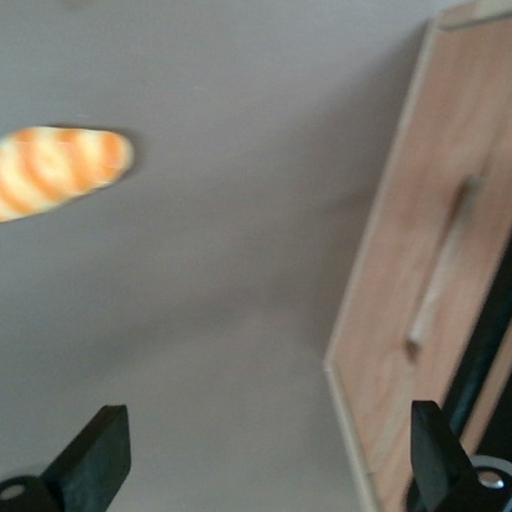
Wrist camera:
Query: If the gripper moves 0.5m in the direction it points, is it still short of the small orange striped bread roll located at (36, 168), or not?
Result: No.
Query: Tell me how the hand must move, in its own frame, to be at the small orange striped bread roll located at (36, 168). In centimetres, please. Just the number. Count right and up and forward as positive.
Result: -19.0, 6.8, 21.5
